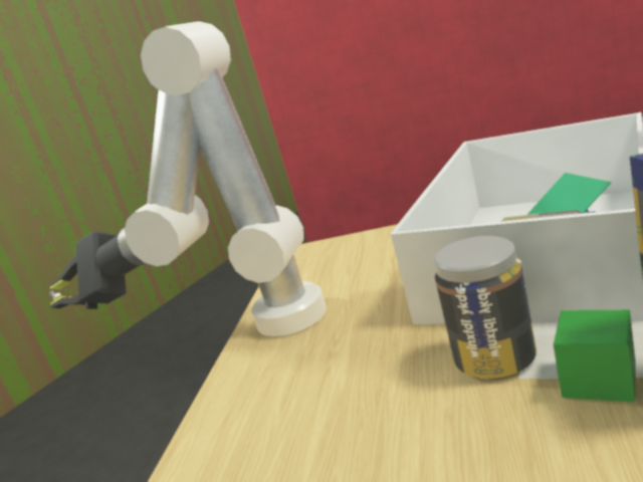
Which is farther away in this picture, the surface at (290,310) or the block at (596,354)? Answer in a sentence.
The more distant is the surface at (290,310).
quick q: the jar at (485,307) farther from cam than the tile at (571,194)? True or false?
False.
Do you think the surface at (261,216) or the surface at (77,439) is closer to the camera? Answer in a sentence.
The surface at (261,216) is closest.
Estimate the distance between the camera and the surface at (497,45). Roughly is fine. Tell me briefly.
Around 114 cm.
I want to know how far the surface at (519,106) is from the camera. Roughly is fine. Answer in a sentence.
I'd estimate 117 cm.
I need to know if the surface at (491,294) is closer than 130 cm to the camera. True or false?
True.
